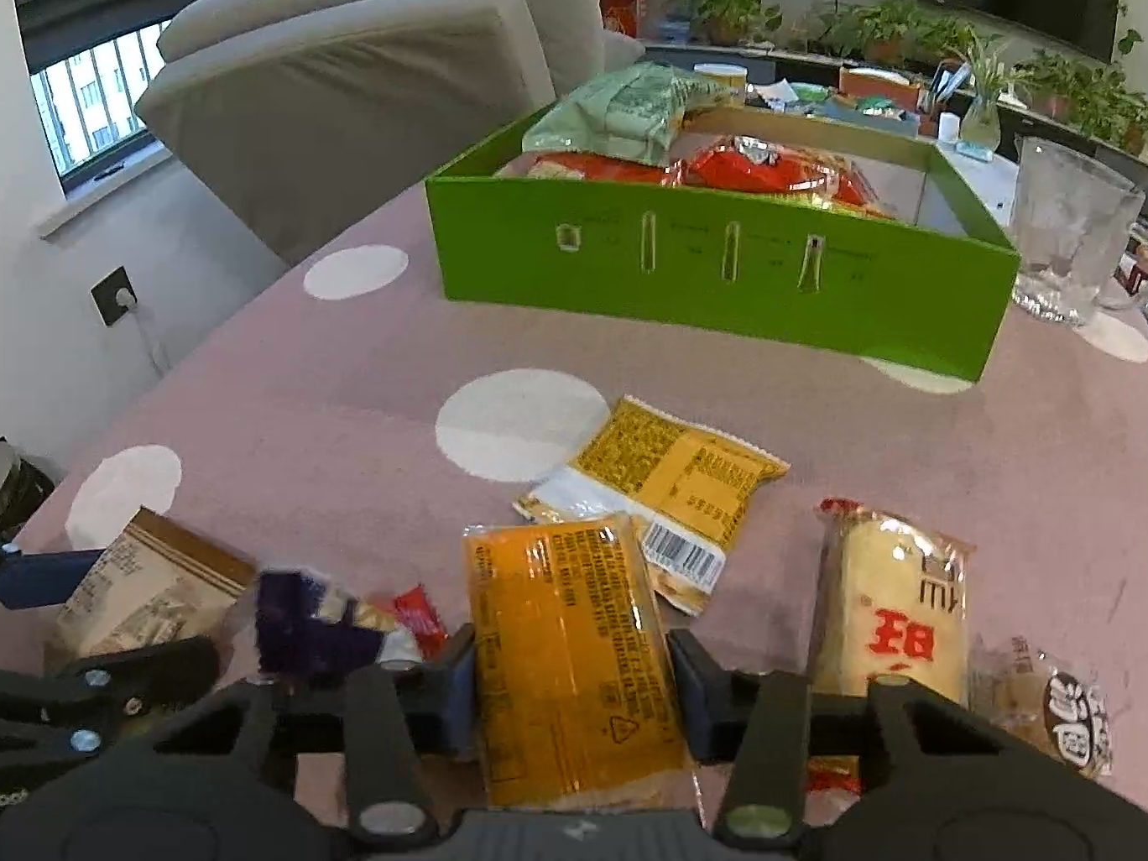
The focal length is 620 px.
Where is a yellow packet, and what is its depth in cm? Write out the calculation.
Position in the image: (683, 479)
Edges: (585, 447), (734, 537)
Span in the image = sqrt((734 - 585)^2 + (537 - 447)^2) = 174 px
True span: about 5.7 cm
Distance from the camera = focal length * true span / span in the image = 620 * 5.7 / 174 = 20.3 cm
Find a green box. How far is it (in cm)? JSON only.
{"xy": [915, 294], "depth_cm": 22.9}
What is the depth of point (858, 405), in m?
0.238
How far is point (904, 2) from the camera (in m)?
1.526
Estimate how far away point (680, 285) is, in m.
0.267
